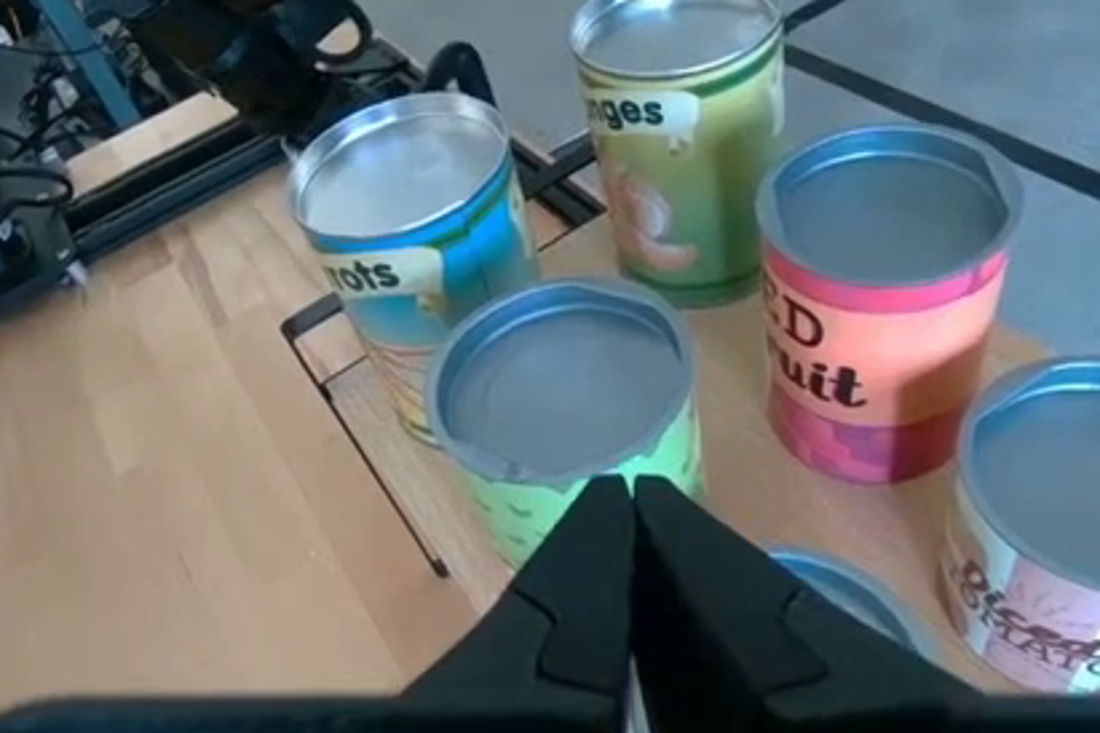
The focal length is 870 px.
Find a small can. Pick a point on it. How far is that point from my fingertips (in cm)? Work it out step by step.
Where the fingertips would meet: at (636, 533), depth ≈ 10.9 cm
Small can: at (408, 199), depth ≈ 24.5 cm
Forward = object depth − fingertip depth = 24.5 − 10.9 = 13.6 cm
Right of the fingertips ≈ -5.1 cm
Down from the fingertips ≈ -7.1 cm
Total distance = √(forward² + right² + down²) = √(13.6² + (-5.1)² + (-7.1)²) = 16.2 cm
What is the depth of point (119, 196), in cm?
74.5
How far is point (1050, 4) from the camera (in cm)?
210.5
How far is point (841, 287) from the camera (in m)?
0.210
